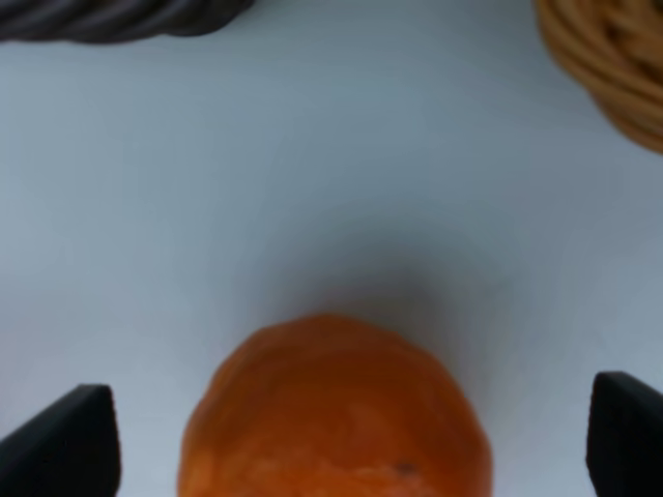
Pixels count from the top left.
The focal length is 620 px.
Subtracting the depth of the tangerine at <336, 413> from that of the spot at pixel <488, 360> gives 0.057 m.
The camera is separated from the spot at pixel <377, 29> by 0.181 m.
distance from the tangerine at <336, 413> to the spot at pixel <155, 432> is roughly 0.089 m
The estimated depth of the spot at pixel <582, 154> from the camera is 0.179 m.
